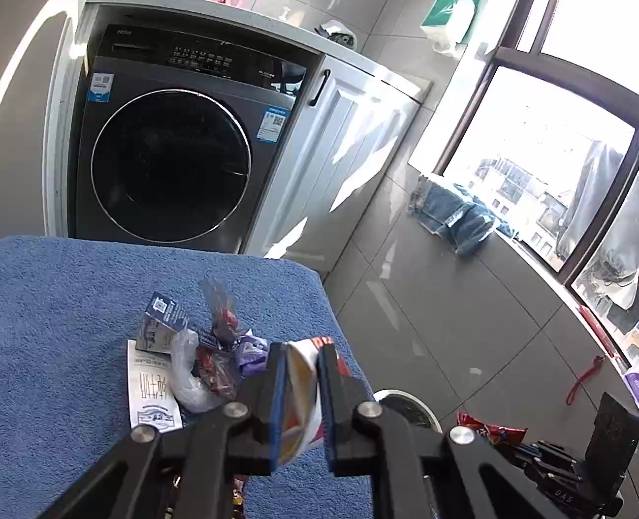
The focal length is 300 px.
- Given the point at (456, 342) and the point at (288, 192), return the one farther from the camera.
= point at (288, 192)
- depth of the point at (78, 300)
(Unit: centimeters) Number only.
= 29.8
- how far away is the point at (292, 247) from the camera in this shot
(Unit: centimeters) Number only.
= 116.7
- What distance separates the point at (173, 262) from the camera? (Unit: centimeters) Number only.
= 43.7
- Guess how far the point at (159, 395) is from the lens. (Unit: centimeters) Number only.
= 24.0
